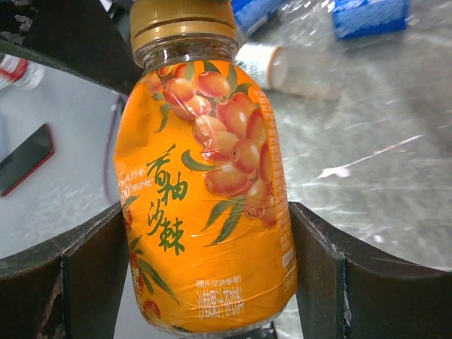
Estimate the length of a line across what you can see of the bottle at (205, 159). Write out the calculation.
Real size ≈ 5.8 cm
Edges: (116, 173), (279, 149)
Apparent size = √((279 - 116)² + (173 - 149)²) = 165 px
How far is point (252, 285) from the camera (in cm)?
9.9
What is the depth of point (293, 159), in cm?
39.4
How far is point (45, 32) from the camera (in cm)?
16.2
